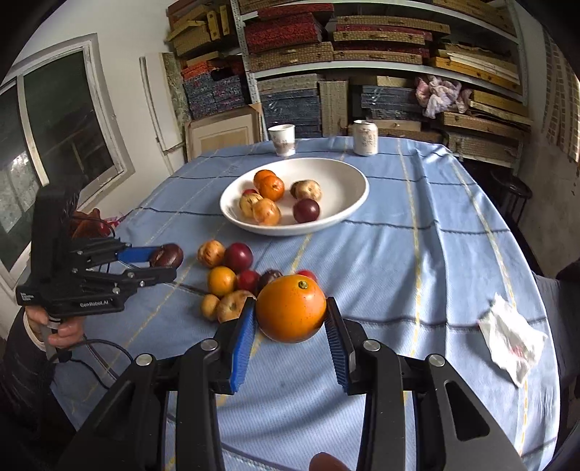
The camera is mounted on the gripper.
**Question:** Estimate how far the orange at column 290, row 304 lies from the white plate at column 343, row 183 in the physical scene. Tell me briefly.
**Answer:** Roughly 34.2 centimeters in a straight line.

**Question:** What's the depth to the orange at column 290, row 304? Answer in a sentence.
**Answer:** It's roughly 10.3 centimeters from the lens.

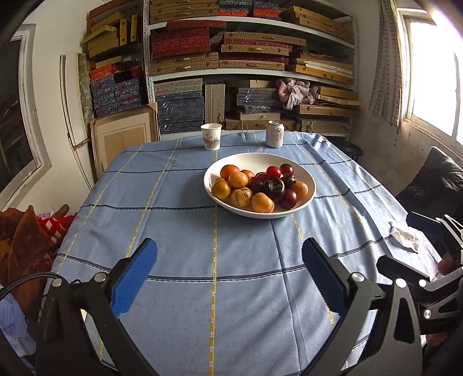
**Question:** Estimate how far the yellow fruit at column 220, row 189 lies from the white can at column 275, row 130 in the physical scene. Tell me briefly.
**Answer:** Roughly 36.4 centimeters in a straight line.

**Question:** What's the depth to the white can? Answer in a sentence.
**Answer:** It's roughly 57.1 centimeters from the lens.

